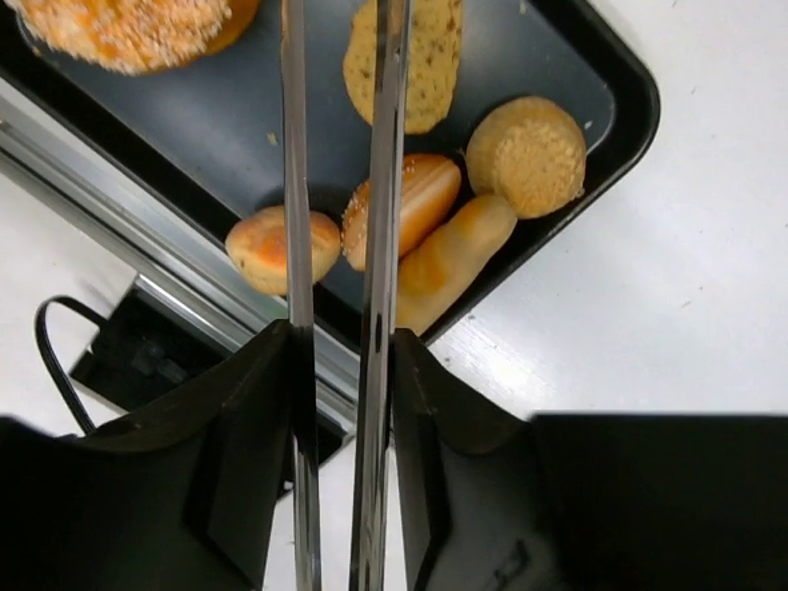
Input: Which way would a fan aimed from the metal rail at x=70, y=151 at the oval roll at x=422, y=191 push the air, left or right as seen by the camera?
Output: right
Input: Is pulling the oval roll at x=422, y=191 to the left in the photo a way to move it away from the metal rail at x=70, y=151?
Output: no
